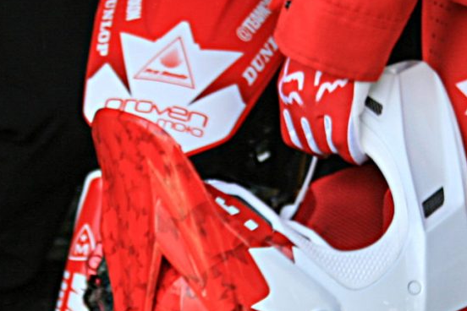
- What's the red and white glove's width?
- 0.09 m.
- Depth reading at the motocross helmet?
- 1.31 m.
